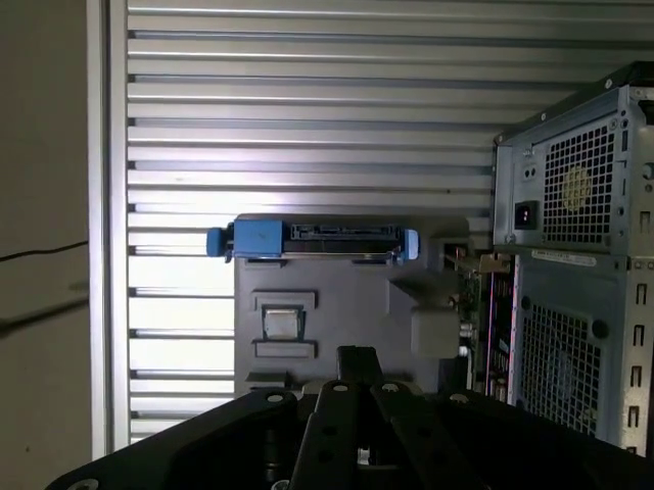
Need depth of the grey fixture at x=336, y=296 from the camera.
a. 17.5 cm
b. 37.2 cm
b
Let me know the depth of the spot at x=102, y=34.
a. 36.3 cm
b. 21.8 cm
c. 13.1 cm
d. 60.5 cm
a
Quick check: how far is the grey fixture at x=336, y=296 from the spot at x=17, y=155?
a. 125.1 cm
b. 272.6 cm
a
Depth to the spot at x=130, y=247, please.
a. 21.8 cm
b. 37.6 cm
b
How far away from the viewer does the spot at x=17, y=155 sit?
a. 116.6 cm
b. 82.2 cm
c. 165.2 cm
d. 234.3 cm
a
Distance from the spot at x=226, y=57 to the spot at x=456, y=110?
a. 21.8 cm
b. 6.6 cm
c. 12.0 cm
a
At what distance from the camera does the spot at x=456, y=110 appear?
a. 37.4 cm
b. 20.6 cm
a
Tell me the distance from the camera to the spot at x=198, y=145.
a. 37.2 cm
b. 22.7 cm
a
